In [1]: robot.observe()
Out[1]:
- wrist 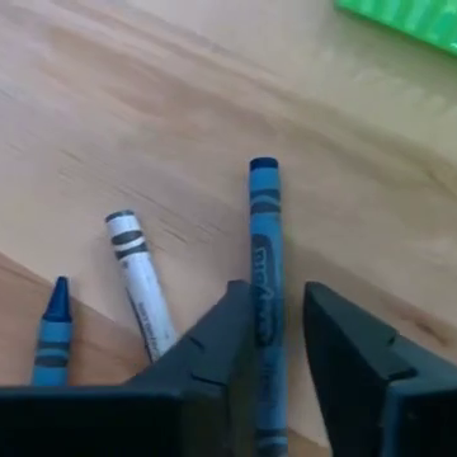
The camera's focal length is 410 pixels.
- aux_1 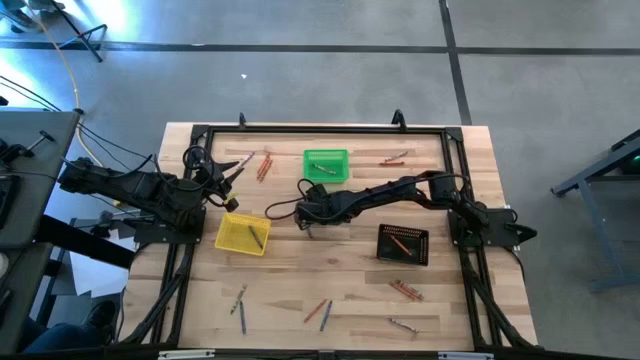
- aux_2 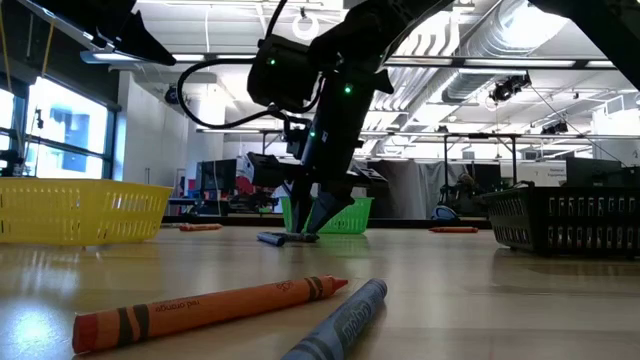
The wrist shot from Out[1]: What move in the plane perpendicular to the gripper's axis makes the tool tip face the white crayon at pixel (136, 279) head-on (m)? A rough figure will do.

Left 0.04 m; up 0.01 m

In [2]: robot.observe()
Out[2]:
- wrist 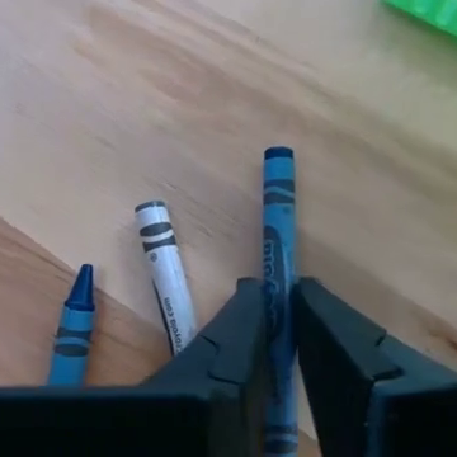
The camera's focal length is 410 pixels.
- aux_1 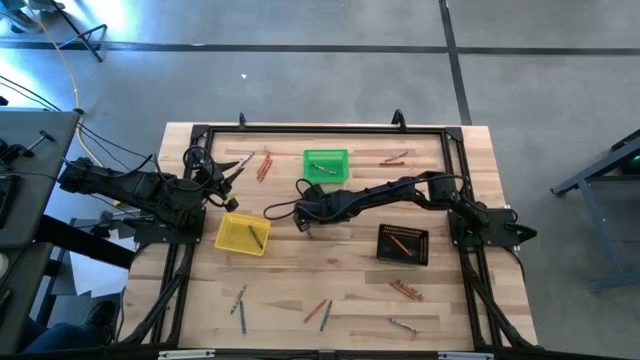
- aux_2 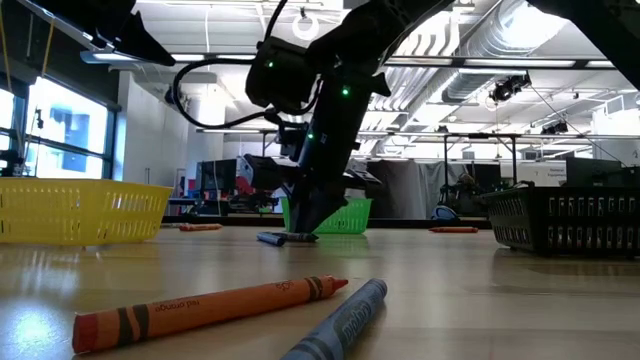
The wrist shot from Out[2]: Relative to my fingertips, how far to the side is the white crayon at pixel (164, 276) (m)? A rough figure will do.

Left 0.03 m

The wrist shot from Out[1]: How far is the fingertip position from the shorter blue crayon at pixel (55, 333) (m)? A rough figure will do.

0.06 m

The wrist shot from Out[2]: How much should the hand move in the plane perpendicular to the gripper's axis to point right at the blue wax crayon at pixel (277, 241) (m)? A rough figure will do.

Left 0.00 m; up 0.02 m

